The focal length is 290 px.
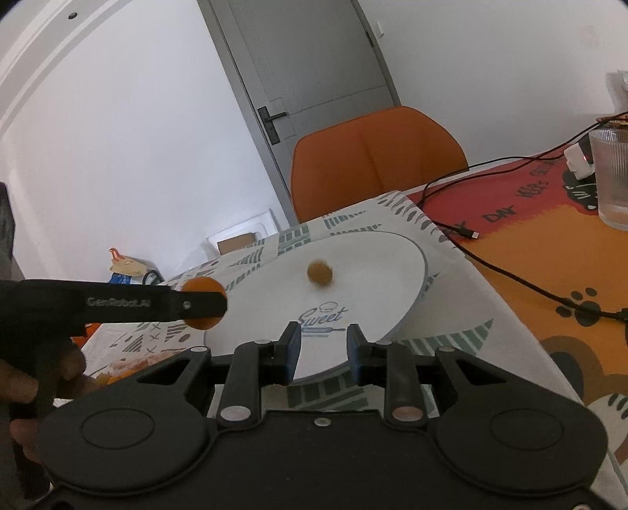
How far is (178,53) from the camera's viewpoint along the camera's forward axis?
1.296 m

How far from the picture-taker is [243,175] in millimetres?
1658

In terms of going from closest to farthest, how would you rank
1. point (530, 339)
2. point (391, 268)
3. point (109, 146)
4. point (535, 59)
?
1. point (530, 339)
2. point (391, 268)
3. point (535, 59)
4. point (109, 146)

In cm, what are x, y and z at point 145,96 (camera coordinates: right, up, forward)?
(-112.0, 102.3, 138.2)

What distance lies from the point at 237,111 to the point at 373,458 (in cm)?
178.3

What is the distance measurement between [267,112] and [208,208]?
69.1 centimetres

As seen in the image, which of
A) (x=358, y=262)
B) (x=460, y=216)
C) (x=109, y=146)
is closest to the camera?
(x=358, y=262)

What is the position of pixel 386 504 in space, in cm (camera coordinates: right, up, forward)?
(1.0, -3.8, 3.3)

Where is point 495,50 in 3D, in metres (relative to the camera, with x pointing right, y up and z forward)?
(0.508, 0.615, 0.580)

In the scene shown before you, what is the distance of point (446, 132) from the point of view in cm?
68.3

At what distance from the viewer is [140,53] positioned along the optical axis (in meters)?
1.246

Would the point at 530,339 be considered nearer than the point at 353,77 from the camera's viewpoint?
Yes

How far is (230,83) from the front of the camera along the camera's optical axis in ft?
4.661

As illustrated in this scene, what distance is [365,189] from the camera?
0.766m

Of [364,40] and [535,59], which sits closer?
[535,59]

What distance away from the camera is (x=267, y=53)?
1364mm

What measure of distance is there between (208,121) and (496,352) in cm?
179.1

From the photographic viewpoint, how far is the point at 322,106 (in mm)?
1523

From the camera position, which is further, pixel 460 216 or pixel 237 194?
pixel 237 194

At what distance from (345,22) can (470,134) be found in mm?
1061

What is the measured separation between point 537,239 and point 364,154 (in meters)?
0.593

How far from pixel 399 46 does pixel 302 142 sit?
957 millimetres

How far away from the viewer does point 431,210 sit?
41.5cm
